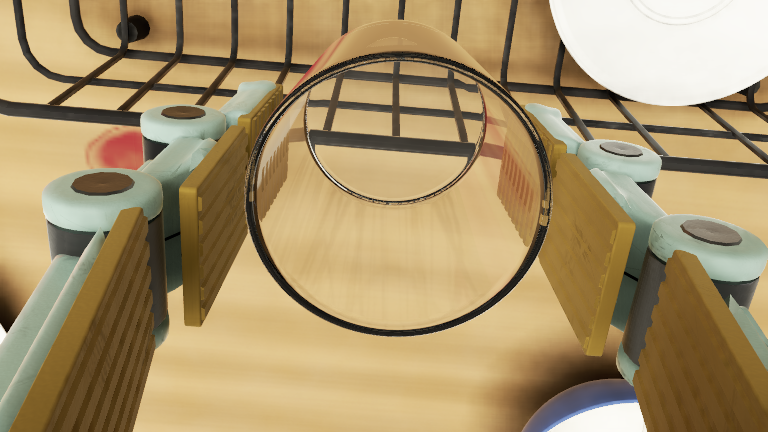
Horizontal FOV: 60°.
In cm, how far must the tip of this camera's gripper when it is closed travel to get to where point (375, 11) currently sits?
21.1

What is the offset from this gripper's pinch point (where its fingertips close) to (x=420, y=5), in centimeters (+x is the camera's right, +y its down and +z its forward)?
(1.7, -10.5, 18.3)

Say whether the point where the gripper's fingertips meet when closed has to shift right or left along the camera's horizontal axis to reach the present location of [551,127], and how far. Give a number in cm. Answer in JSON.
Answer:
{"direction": "right", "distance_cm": 4.4}

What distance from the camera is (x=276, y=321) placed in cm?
47.0

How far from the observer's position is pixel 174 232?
145mm

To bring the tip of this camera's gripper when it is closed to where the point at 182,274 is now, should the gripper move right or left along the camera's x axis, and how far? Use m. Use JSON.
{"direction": "left", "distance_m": 0.045}

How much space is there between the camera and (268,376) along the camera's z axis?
49.0 cm

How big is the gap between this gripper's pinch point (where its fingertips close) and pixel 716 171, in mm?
166

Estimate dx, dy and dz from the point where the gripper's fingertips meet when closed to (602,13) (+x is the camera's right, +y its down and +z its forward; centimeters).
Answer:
(11.0, -9.0, 14.9)

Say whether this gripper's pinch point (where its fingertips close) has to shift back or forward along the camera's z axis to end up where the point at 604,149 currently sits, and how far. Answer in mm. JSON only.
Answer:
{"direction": "back", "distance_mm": 27}

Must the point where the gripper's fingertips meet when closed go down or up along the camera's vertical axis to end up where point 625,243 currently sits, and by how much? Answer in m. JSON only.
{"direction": "down", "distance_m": 0.021}

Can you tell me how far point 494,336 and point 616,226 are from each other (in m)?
0.35

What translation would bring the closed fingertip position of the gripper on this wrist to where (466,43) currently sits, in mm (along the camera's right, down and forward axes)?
(44, -85, 191)

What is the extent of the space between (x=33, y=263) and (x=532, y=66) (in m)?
0.35

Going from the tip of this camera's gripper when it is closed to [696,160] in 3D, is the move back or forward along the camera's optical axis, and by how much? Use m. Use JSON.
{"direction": "forward", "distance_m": 0.089}

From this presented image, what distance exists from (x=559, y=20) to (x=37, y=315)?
30.3 cm

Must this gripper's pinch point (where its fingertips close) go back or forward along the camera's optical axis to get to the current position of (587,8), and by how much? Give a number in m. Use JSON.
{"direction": "forward", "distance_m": 0.146}

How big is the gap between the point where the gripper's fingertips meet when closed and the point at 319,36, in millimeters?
214

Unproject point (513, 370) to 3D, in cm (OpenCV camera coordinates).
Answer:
(9.4, 11.2, 48.6)

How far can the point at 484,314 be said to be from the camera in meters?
0.47
